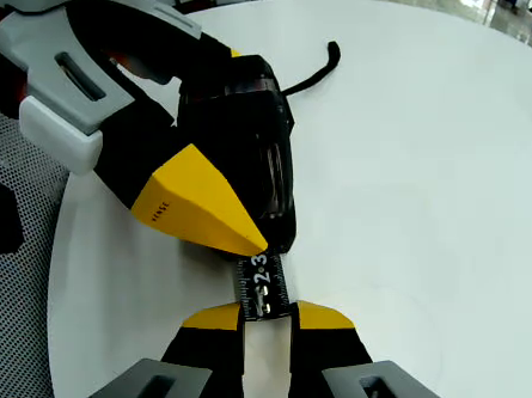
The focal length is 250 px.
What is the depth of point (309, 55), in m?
0.256
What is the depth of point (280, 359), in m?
0.112
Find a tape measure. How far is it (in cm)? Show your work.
Pixel: (261, 285)
Edges: (237, 290), (285, 282)
Size in the image = √((285 − 237)² + (290 − 282)²) = 49 px
Actual size ≈ 2.3 cm
Depth = focal length × actual size / size in the image = 250 × 2.3 / 49 = 11.7 cm
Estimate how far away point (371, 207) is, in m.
0.156
